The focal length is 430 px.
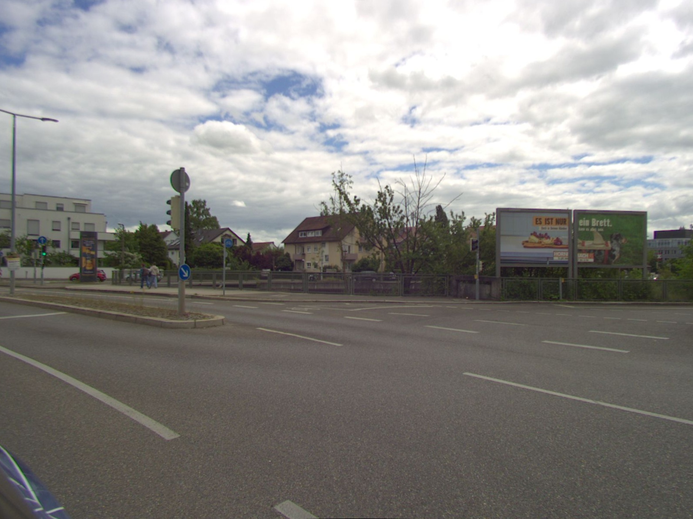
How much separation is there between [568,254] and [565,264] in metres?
0.55

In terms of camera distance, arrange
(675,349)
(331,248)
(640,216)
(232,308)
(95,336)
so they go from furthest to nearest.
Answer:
(331,248), (640,216), (232,308), (95,336), (675,349)

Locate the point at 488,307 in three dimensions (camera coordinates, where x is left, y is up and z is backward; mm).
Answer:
(-6116, -1990, -18358)

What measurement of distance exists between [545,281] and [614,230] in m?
4.32

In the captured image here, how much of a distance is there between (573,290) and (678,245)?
8773mm

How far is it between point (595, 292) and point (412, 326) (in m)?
14.4

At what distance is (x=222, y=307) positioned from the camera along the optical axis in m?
17.4

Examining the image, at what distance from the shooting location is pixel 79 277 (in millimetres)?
52224

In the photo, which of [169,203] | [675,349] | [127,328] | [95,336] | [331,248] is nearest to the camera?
[675,349]

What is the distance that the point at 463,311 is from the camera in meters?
15.9

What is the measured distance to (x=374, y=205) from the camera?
24.6 metres

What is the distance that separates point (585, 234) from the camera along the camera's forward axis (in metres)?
21.1

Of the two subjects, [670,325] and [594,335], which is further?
[670,325]

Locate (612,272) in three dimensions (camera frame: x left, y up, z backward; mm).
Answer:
(-13901, -680, -22070)

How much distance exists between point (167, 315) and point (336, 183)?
13.4 metres

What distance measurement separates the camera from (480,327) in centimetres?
1086

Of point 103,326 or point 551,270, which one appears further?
point 551,270

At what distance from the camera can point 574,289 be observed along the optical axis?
809 inches

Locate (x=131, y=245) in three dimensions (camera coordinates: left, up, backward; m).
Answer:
(31.98, 2.10, -65.68)

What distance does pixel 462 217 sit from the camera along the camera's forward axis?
868 inches

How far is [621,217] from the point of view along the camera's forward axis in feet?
69.9

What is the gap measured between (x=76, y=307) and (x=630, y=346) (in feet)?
51.1
